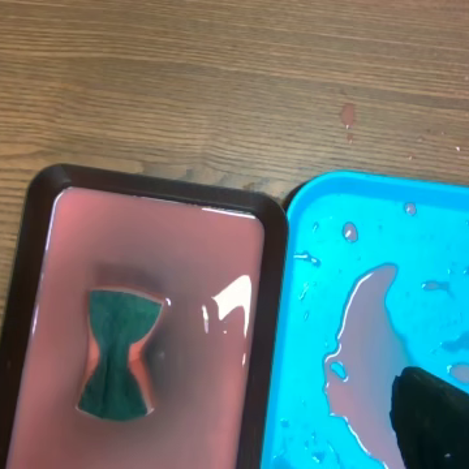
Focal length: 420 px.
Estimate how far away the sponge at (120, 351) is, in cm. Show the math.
Actual span ≈ 9.0 cm
Edges: (114, 420), (126, 292)
Span in the image = √((126 − 114)² + (420 − 292)²) = 129 px
Depth = focal length × actual span ÷ span in the image = 420 × 9.0 ÷ 129 = 29.3 cm
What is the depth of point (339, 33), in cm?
36.3
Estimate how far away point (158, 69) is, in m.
0.355
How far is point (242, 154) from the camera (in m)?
0.347
